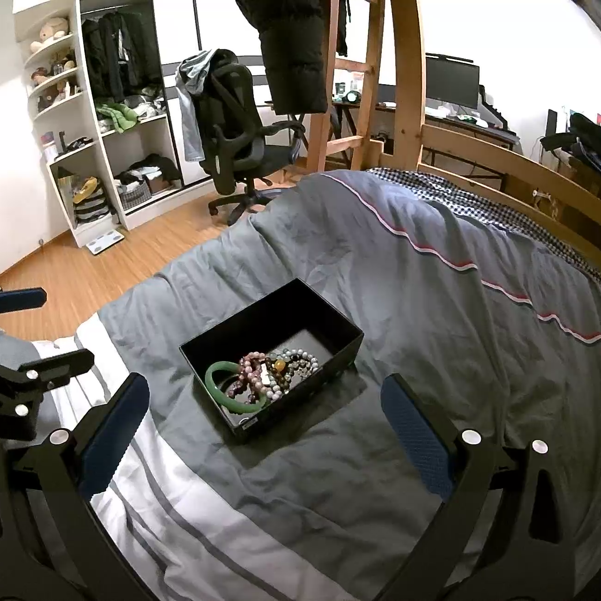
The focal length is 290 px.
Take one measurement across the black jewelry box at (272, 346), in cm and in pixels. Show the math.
Actual span ≈ 12.6 cm
Edges: (245, 307), (308, 398)
Apparent span = sqrt((308 - 245)^2 + (398 - 307)^2) = 111 px
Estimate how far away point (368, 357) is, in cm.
34.3
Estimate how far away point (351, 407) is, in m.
0.299
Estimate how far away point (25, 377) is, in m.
0.106
